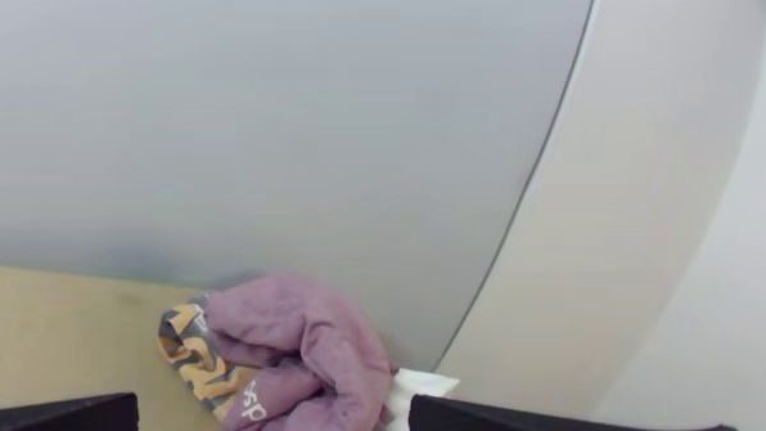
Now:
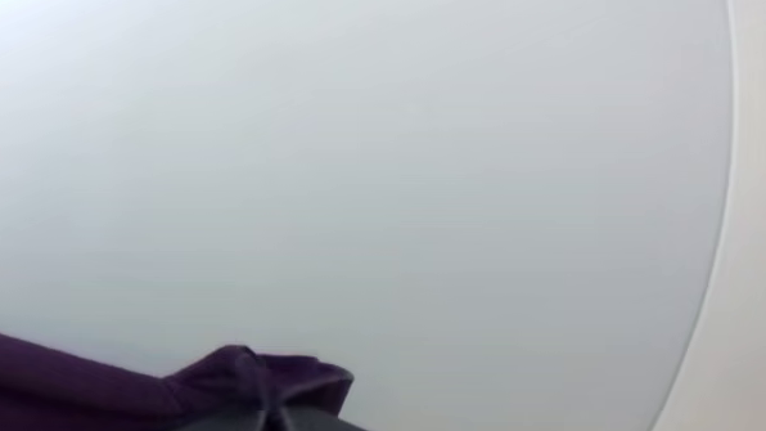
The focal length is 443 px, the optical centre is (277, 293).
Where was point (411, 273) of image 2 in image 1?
out of view
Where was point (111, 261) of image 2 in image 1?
out of view
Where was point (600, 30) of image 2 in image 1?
out of view
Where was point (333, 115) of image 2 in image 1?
out of view
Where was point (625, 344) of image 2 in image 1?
[493, 65]
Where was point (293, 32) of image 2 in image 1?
out of view
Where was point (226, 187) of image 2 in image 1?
out of view
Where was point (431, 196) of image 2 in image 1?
out of view
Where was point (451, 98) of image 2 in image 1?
out of view
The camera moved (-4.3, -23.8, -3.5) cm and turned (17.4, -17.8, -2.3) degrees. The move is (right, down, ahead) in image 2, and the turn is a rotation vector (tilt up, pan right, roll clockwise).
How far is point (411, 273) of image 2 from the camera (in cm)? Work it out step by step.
In image 1: out of view, so can't triangulate
Depth ~ 50.6 cm
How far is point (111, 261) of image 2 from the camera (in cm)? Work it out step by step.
In image 1: out of view, so can't triangulate
Depth ~ 52.5 cm
